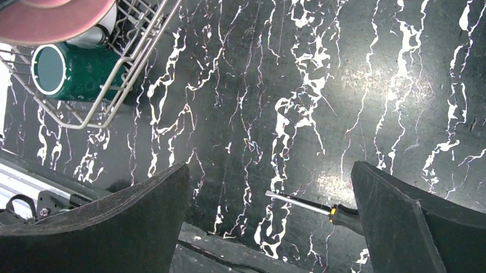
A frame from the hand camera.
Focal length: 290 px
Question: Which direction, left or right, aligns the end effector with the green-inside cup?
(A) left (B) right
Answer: A

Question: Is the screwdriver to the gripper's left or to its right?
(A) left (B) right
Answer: B

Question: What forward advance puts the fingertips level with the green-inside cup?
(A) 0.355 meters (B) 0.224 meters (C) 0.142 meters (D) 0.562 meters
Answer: B

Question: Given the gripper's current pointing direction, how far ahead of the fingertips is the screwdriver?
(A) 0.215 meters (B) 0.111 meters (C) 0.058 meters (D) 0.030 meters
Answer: C

